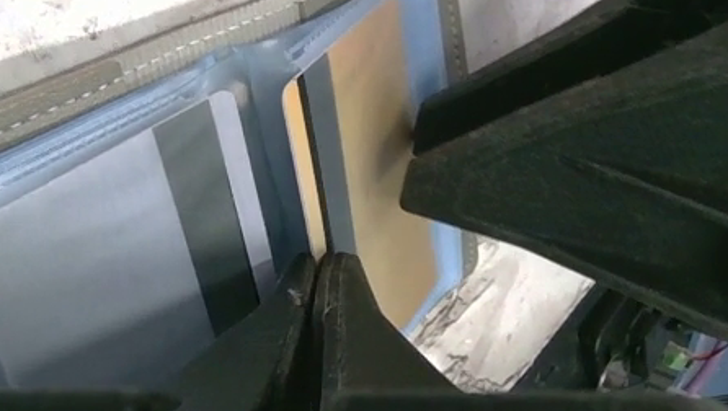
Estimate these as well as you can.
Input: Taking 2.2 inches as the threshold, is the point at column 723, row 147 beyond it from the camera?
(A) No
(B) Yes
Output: (B)
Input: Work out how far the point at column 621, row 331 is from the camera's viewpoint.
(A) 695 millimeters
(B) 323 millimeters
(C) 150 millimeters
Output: (B)
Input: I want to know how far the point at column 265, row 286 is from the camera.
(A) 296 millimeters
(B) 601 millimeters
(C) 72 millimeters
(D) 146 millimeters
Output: (D)
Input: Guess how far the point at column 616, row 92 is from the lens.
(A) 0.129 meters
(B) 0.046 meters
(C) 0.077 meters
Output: (A)
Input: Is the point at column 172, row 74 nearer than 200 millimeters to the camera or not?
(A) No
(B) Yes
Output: (B)
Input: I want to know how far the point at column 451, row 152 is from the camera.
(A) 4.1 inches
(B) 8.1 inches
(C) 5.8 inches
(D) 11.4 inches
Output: (C)
